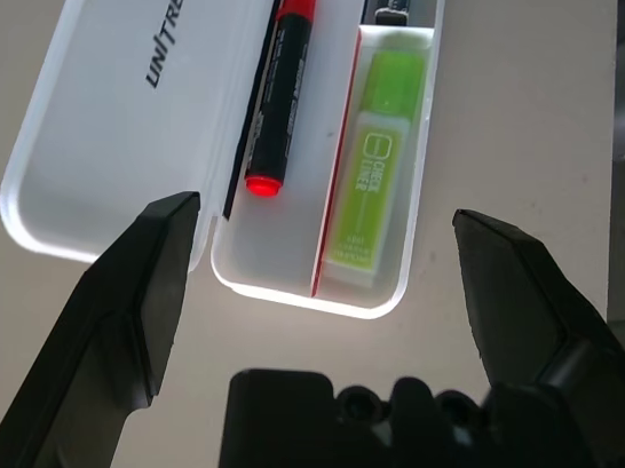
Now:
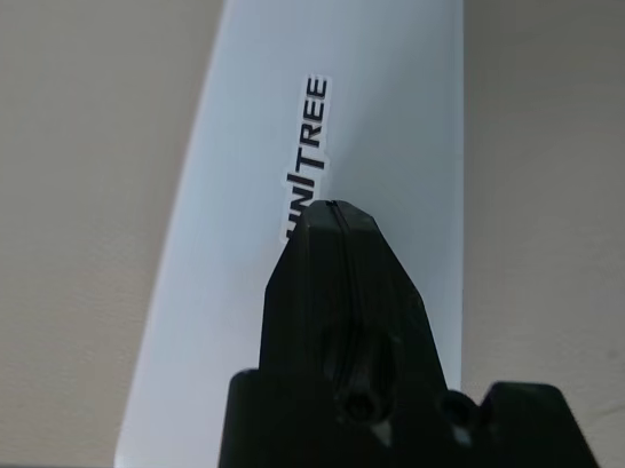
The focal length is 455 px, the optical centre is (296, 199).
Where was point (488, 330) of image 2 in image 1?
[455, 195]
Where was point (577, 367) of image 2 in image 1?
[508, 216]
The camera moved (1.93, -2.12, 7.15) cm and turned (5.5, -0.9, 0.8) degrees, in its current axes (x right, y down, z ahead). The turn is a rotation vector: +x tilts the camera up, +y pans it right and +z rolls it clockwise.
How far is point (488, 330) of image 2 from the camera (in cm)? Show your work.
Match in image 1: (455, 195)
Lens distortion: small
Corrected for the turn = (455, 195) rotated by (-5.5, 0.9, -0.8) degrees = (464, 237)
Parallax in y = 237 - 330 = -93 px
Pixels from centre = 237 - 199 = 38 px
Depth = (focal length * move down - pixels from centre * move ahead) / parallax = (455 * (-2.12) - 38 * 7.15) / (-93) = (-964.6 - 271.7) / (-93) = -1236.3 / (-93) = 13.3 cm
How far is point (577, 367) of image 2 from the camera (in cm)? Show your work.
Match in image 1: (508, 216)
Lens distortion: small
Corrected for the turn = (508, 216) rotated by (-5.5, 0.9, -0.8) degrees = (519, 257)
Parallax in y = 257 - 367 = -110 px
Pixels from centre = 257 - 199 = 58 px
Depth = (focal length * move down - pixels from centre * move ahead) / parallax = (455 * (-2.12) - 58 * 7.15) / (-110) = (-964.6 - 414.7) / (-110) = -1379.3 / (-110) = 12.5 cm
